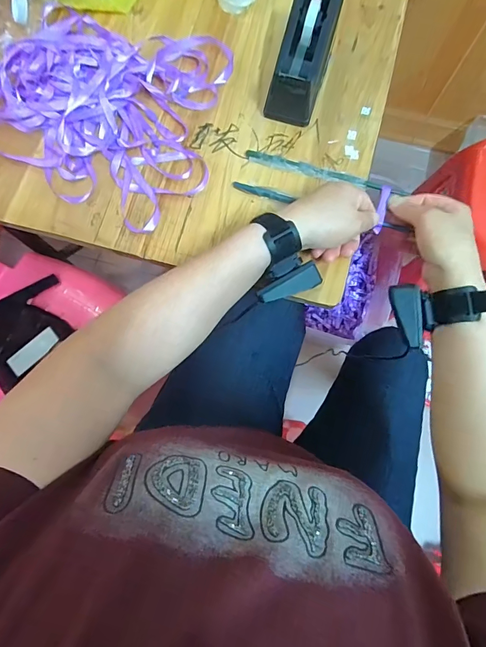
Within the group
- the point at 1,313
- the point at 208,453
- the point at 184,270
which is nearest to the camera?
the point at 208,453

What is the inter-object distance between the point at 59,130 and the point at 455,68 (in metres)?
1.09

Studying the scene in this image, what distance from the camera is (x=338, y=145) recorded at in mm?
472

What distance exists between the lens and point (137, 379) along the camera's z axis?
13.13 inches

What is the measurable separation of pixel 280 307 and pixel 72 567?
44.7 cm

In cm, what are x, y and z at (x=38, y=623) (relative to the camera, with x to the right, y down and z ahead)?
(-8.7, 12.7, 16.3)

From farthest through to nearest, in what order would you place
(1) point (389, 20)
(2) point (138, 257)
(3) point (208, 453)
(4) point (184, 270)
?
(1) point (389, 20) → (2) point (138, 257) → (4) point (184, 270) → (3) point (208, 453)

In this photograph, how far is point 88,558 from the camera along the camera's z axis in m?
0.19

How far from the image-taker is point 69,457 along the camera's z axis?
0.860 feet

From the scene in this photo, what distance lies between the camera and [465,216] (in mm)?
393

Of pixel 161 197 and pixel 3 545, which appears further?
pixel 161 197

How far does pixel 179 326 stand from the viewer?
34.3 cm

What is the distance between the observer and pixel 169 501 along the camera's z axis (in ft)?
0.75

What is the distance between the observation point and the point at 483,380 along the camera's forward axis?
1.140 feet

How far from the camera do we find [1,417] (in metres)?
0.27

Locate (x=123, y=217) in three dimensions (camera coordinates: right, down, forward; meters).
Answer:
(-0.144, -0.128, 0.449)

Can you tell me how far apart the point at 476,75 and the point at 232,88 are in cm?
92.9

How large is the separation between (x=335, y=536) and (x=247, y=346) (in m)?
0.34

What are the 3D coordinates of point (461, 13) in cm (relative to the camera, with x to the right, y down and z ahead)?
(52.7, -74.9, 87.9)

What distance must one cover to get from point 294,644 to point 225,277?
10.37 inches

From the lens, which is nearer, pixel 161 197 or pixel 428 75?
pixel 161 197

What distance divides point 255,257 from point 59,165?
0.936 ft

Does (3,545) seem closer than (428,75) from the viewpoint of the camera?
Yes
